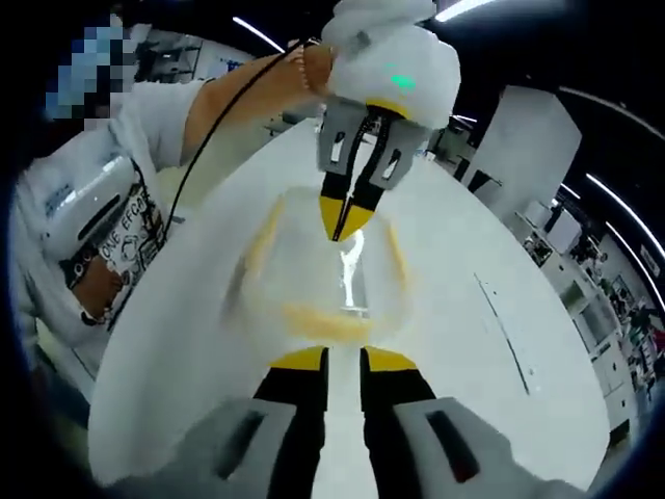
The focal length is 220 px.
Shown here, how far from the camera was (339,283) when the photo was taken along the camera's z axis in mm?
292

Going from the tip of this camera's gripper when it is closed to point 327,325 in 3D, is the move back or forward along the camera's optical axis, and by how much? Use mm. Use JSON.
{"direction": "forward", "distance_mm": 25}

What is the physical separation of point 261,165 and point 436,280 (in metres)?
0.493

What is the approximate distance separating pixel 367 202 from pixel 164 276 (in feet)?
0.817

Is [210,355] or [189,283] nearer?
[210,355]

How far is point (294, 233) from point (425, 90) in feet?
0.961

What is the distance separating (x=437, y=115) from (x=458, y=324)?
1.009ft

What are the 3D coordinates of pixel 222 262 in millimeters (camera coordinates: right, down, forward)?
(-155, 12, 252)

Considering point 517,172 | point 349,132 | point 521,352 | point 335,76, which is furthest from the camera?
point 517,172

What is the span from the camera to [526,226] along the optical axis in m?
2.097

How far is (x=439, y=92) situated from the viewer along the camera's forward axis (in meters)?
0.077

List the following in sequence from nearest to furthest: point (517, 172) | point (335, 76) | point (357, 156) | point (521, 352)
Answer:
point (335, 76), point (521, 352), point (357, 156), point (517, 172)

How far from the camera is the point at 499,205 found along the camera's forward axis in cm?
234.8

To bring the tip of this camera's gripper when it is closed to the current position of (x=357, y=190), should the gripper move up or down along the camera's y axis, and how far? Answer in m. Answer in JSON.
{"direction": "up", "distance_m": 0.108}

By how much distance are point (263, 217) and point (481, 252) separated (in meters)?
0.574

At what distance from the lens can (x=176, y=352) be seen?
14.7cm

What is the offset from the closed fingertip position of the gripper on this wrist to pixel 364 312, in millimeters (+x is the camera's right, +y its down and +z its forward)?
(14, 18, 140)

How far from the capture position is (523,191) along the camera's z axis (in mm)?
2030

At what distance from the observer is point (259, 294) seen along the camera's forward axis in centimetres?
23.7

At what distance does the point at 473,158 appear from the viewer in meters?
2.867

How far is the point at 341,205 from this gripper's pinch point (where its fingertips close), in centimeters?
11.4

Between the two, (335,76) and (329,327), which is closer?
(335,76)

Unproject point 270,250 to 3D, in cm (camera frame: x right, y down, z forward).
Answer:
(-10.3, -0.5, 29.7)

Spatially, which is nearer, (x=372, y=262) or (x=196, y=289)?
(x=196, y=289)

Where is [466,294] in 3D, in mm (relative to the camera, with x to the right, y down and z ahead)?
(231, 78, 366)

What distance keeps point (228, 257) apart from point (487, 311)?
0.451 m

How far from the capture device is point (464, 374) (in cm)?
22.9
